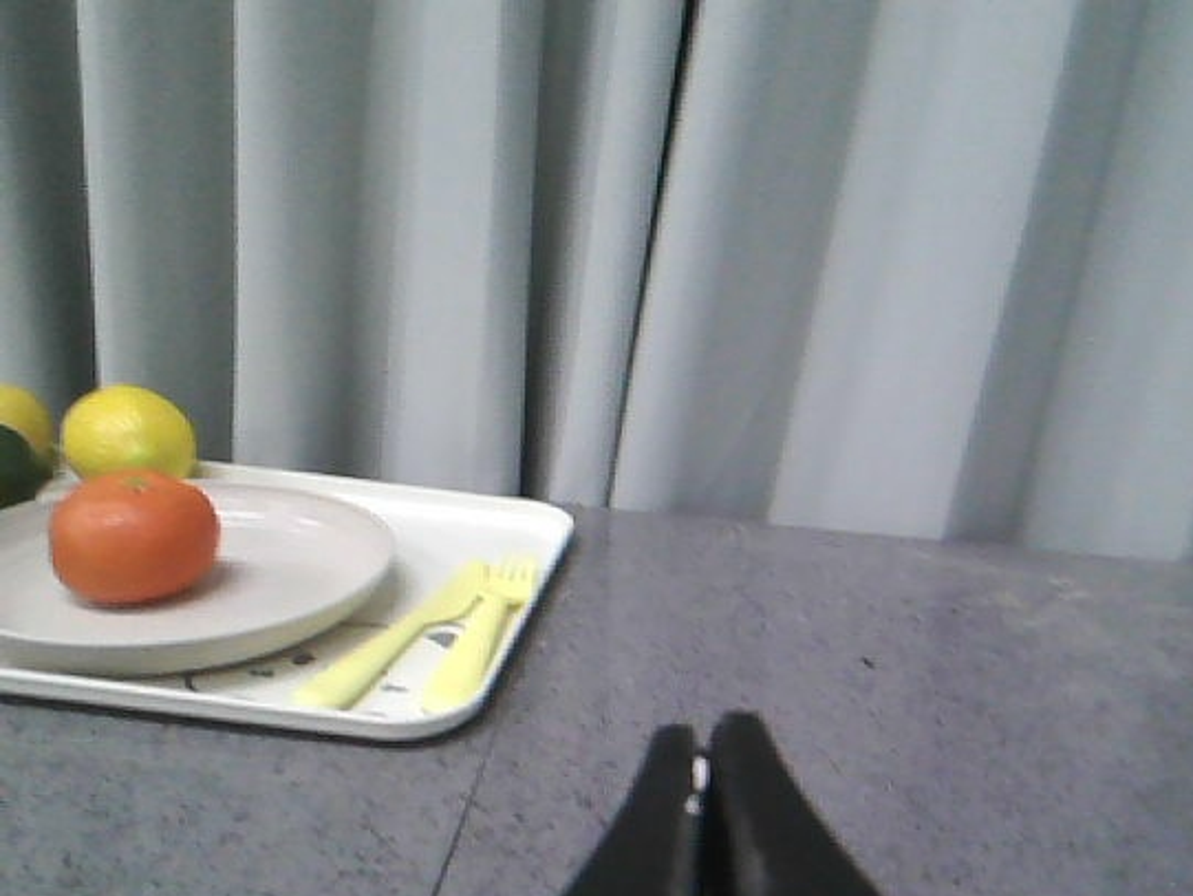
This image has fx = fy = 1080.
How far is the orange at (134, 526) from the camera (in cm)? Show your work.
Physical size ≈ 6.2 cm
Edges: (134, 471), (134, 603)
Size in the image = 603 − 471 = 132 px
Distance = focal length × physical size / size in the image = 1080 × 6.2 / 132 = 50.7 cm
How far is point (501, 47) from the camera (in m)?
0.628
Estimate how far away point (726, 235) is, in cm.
67.2
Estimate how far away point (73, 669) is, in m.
0.446
